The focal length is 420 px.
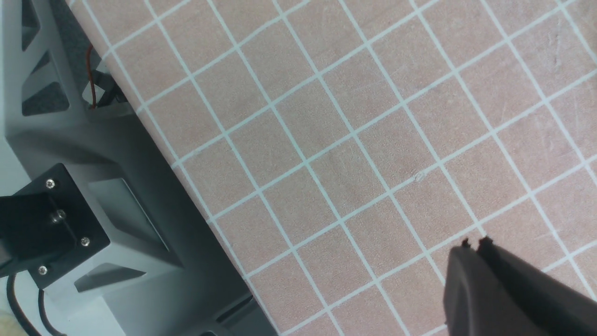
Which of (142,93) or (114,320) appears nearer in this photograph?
(142,93)

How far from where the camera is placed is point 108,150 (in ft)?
1.88

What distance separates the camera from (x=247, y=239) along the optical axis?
0.31 meters

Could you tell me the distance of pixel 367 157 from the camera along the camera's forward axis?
0.984ft

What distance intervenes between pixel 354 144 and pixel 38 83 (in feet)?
1.26

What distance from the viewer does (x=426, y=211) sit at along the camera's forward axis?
0.30 m

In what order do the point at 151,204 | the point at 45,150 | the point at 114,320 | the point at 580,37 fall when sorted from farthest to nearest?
the point at 151,204, the point at 45,150, the point at 114,320, the point at 580,37

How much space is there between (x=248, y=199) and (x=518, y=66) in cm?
20.8

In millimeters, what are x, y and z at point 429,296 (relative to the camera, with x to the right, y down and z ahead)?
(86, 84, 297)

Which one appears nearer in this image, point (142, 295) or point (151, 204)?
point (142, 295)

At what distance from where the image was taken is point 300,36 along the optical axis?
0.996ft

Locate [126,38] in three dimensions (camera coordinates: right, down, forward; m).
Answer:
(-0.135, -0.102, 0.317)

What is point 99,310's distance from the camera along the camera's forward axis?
0.44 meters

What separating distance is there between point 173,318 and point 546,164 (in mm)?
436

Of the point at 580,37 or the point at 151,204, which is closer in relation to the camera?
the point at 580,37

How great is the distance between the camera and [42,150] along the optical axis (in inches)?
18.98

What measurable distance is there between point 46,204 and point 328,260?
0.22m

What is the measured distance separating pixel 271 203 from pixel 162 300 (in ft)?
0.93

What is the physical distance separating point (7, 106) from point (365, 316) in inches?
16.31

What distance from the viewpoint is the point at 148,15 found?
1.035 ft

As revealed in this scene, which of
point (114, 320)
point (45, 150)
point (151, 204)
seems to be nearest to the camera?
point (114, 320)

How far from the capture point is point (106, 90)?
117.7 cm

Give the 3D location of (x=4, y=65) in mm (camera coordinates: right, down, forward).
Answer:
(-293, -107, 409)
